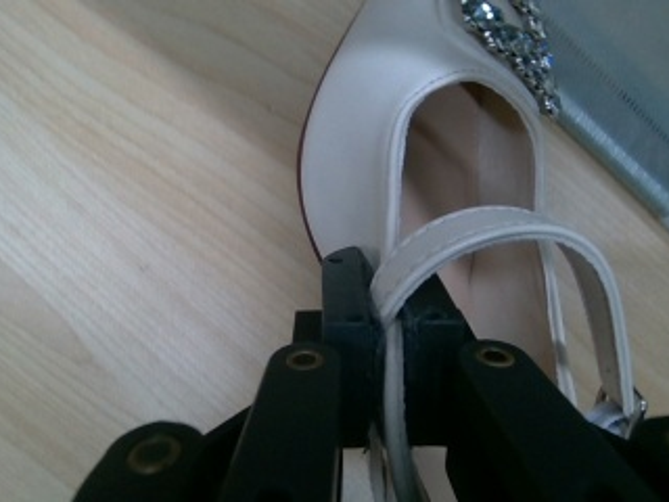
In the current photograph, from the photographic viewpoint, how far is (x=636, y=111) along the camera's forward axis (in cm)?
18.5

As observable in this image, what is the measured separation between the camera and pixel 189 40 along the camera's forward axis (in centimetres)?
16.6

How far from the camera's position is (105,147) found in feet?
0.534

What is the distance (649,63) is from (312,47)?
0.139 m

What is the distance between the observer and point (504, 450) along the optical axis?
0.054 meters

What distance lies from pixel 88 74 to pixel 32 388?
11.4 cm

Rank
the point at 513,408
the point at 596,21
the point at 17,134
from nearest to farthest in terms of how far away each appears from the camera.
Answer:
the point at 513,408 < the point at 17,134 < the point at 596,21

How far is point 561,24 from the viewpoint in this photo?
18.2cm

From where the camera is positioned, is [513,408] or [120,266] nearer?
[513,408]

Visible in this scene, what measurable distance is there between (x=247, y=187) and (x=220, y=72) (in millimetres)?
44

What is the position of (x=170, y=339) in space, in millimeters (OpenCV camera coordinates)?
(-60, 33, 166)

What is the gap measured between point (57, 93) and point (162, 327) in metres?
0.092

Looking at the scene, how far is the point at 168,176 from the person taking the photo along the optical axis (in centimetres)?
16.5

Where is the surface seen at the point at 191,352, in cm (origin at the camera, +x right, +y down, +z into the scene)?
(-5.3, 3.7, 16.7)

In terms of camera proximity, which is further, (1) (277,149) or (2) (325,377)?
(1) (277,149)

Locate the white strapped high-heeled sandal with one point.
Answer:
[383, 157]

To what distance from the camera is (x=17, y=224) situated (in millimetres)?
159

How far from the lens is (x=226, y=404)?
168 millimetres
